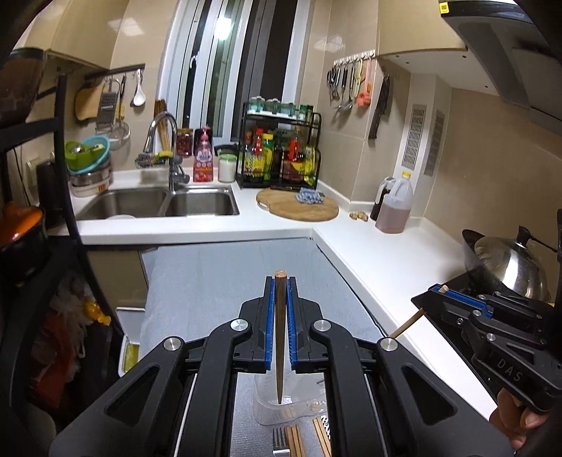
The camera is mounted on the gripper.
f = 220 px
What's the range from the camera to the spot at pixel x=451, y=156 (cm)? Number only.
68.5
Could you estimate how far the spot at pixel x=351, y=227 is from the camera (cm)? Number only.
78.2
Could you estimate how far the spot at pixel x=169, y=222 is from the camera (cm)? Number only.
63.0
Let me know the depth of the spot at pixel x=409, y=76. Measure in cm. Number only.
65.3
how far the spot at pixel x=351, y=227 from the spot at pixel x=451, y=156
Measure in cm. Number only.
57.9
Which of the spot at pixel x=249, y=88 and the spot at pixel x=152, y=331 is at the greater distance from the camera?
spot at pixel x=249, y=88
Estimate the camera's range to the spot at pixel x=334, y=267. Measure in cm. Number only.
61.0
